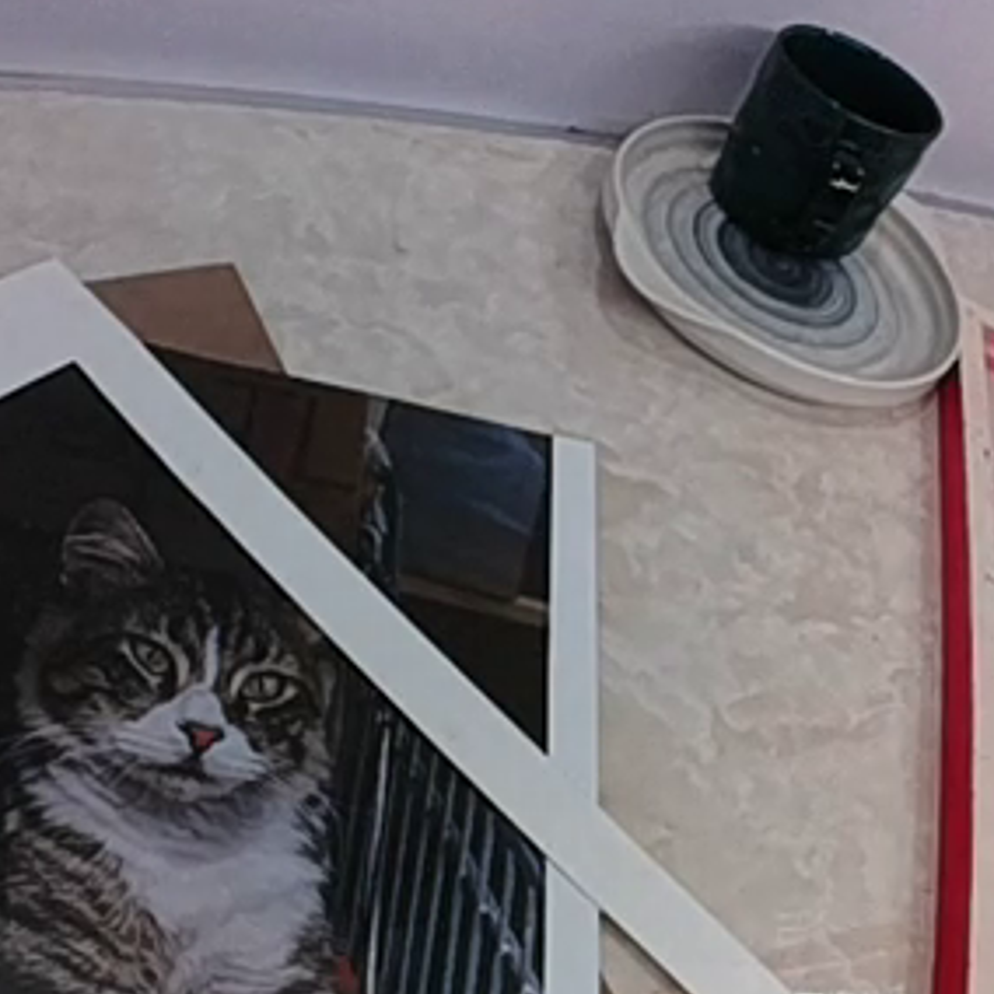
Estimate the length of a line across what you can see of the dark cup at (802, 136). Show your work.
Actual span: about 8.0 cm
Edge pixels: (747, 97), (889, 198)
Apparent span = sqrt((889 - 747)^2 + (198 - 97)^2) = 174 px
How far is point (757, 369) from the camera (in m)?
0.517
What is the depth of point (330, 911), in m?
0.324
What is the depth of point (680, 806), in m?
0.387
